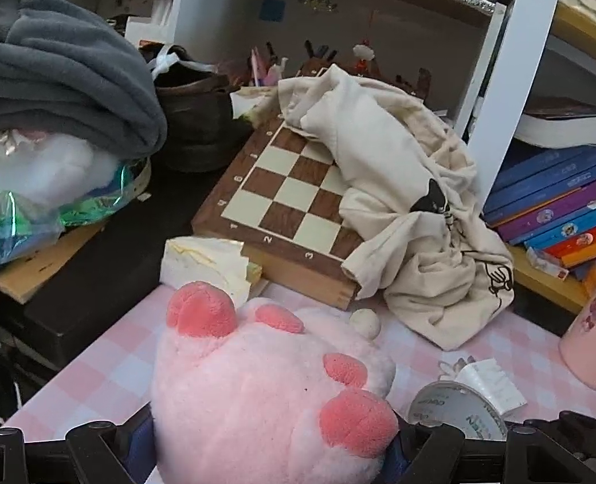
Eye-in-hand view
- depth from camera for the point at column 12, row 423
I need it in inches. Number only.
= 8
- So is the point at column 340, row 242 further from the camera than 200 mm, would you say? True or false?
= true
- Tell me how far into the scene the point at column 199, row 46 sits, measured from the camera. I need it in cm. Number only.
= 59
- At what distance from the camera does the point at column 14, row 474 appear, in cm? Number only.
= 6
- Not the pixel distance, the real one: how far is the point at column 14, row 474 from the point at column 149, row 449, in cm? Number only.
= 5
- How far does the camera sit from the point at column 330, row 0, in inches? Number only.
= 26
